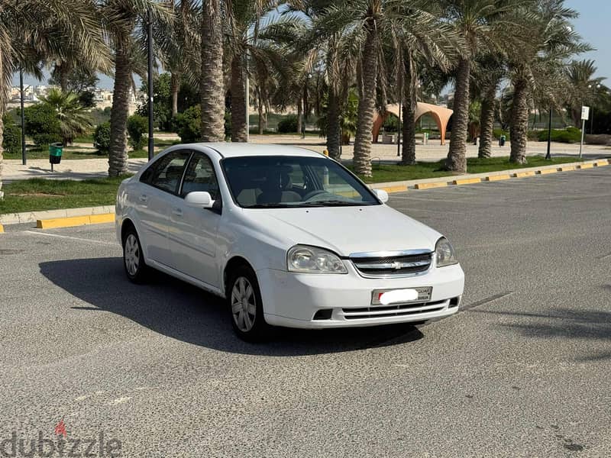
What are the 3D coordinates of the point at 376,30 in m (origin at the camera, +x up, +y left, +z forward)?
(6.27, -2.25, 25.09)

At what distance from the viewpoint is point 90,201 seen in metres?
17.0

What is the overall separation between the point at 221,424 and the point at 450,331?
281 centimetres

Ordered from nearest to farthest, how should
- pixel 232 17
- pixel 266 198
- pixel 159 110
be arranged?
pixel 266 198 → pixel 232 17 → pixel 159 110

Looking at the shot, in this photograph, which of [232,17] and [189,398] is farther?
[232,17]

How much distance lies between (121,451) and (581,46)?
3610 centimetres

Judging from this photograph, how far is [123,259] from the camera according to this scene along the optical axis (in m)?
9.84

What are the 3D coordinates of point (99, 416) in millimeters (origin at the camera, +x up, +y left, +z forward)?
(-1097, 1204, 4660)

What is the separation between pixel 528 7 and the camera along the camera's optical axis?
3334cm

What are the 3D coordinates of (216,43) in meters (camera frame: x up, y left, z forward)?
(4.95, 2.38, 21.28)

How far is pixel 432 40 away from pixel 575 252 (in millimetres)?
14769

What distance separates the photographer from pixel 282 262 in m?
5.90

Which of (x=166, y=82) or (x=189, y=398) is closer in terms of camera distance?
(x=189, y=398)

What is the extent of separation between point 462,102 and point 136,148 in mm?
16640

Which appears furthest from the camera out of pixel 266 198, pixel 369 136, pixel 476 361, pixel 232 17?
pixel 369 136

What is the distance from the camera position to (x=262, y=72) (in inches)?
1119

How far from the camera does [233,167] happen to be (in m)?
7.29

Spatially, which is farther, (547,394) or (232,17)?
(232,17)

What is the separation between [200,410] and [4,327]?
269cm

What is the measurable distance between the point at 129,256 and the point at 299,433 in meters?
4.63

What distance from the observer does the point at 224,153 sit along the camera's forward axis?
748 centimetres

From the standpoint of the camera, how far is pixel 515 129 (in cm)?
3675

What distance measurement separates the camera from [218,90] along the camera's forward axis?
21.7m
